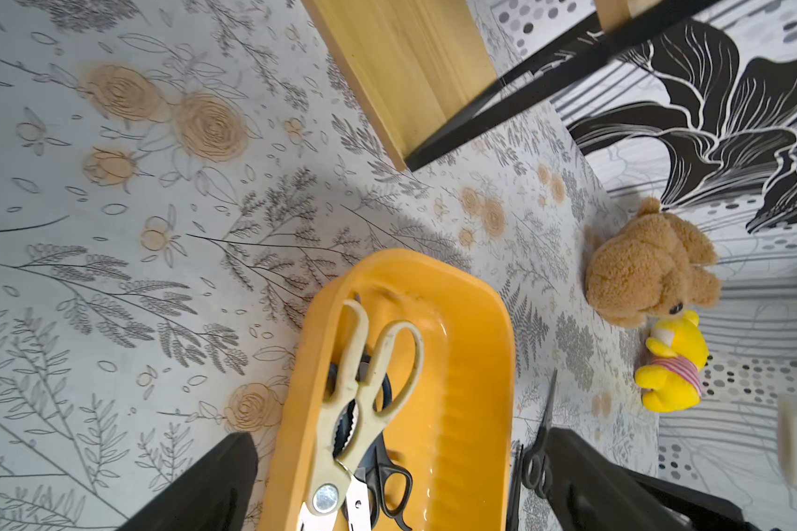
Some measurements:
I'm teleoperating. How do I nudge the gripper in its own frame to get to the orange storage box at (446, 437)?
4.4 cm to the right, 15.4 cm down and 11.5 cm forward.
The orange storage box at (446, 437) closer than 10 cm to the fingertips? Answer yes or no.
No.
